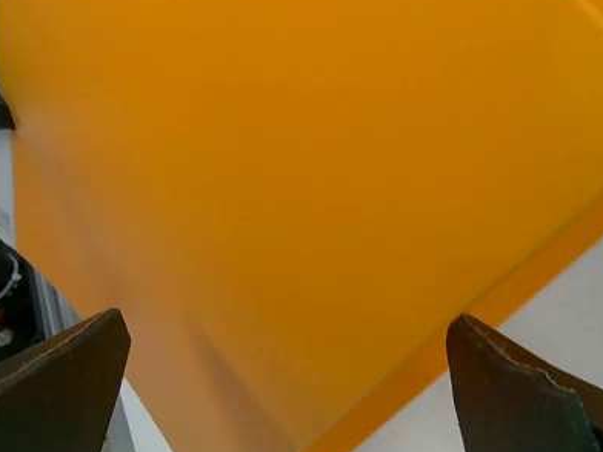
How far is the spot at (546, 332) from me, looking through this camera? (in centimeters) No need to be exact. 41 centimeters
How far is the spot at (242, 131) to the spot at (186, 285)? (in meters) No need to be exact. 0.07 meters
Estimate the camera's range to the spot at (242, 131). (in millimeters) 173 millimeters
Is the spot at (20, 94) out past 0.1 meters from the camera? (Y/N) Y
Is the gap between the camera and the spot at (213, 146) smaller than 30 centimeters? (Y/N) Y
